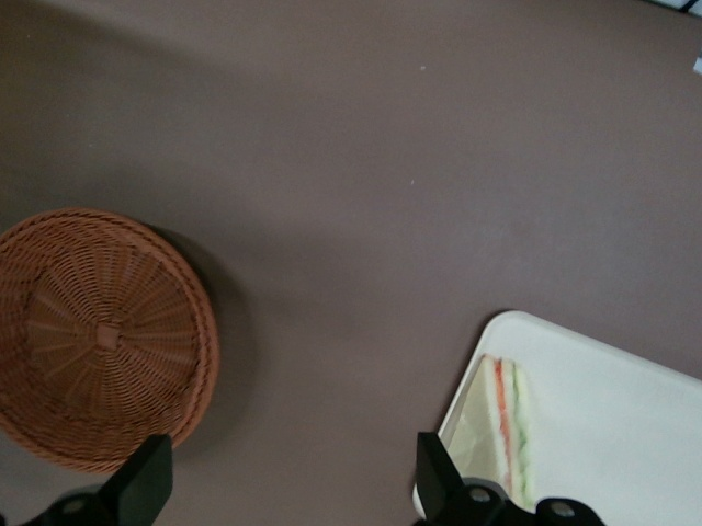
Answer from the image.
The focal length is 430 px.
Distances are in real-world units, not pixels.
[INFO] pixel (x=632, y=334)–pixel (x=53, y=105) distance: 690 mm
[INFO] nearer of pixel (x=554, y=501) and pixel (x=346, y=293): pixel (x=554, y=501)
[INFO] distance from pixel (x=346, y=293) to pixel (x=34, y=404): 386 mm
